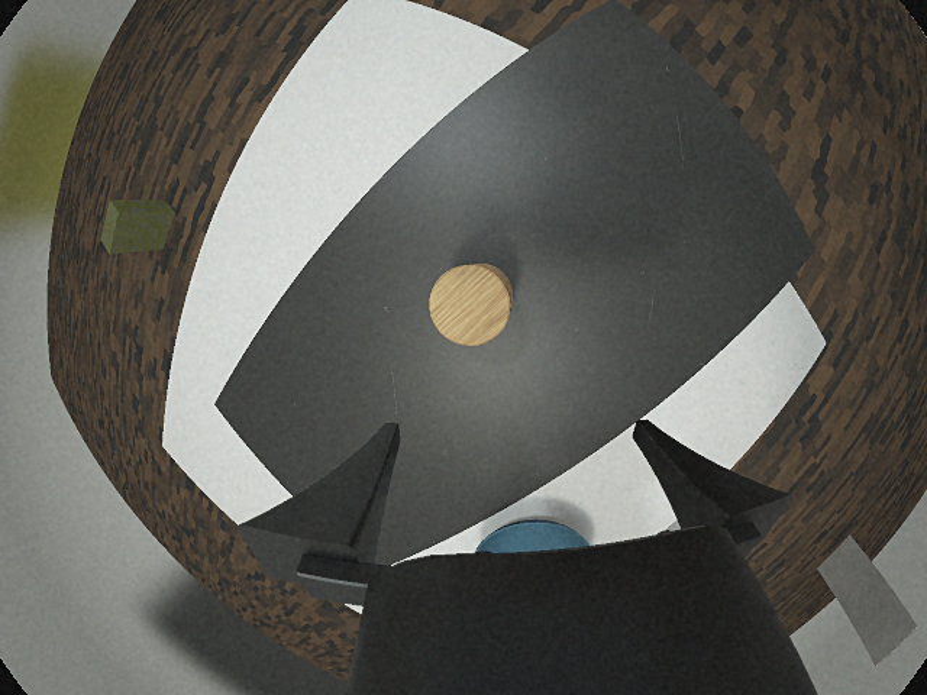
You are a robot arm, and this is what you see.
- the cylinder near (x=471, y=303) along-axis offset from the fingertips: 115 mm
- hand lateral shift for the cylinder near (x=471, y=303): 15 mm to the left
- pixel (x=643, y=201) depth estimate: 234 mm
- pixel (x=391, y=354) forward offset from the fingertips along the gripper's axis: 184 mm
